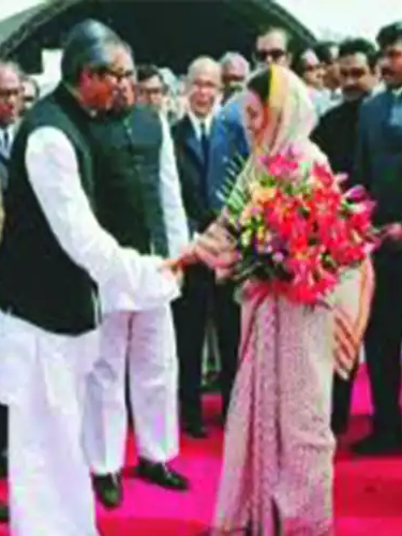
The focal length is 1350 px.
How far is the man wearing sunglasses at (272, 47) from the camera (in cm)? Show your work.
Opposite edges: (271, 27), (271, 63)
True size ≈ 18.2 cm
Apparent size = 63 - 27 = 36 px
Distance = focal length * true size / apparent size = 1350 * 18.2 / 36 = 682.5 cm
